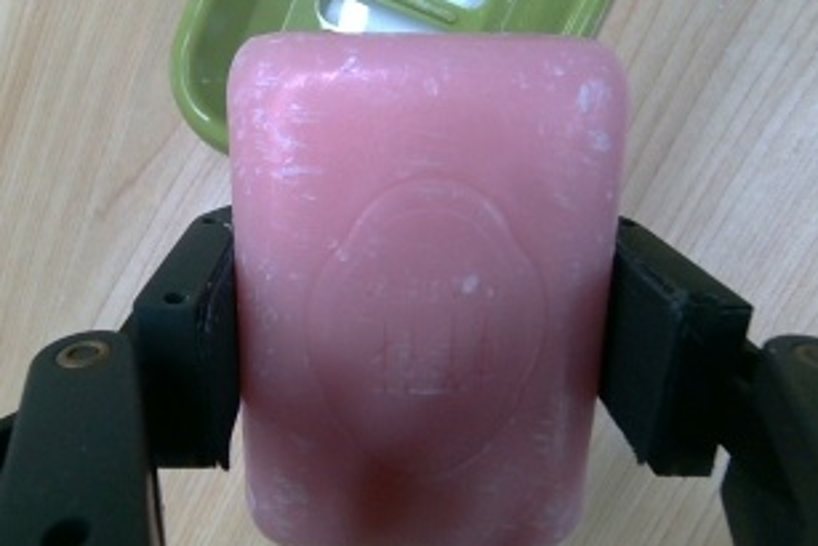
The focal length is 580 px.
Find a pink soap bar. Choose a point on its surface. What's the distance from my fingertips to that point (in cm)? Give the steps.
Where the fingertips would meet: at (404, 273), depth ≈ 11.2 cm
Pink soap bar: at (427, 145), depth ≈ 7.6 cm
Ahead = object depth − fingertip depth = 7.6 − 11.2 = -3.6 cm
Right of the fingertips ≈ 0.0 cm
Down from the fingertips ≈ -1.9 cm
Total distance = √(ahead² + right² + down²) = √((-3.6)² + 0.0² + (-1.9)²) = 4.1 cm
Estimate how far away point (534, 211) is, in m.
0.078
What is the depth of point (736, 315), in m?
0.070
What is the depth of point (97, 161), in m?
0.190
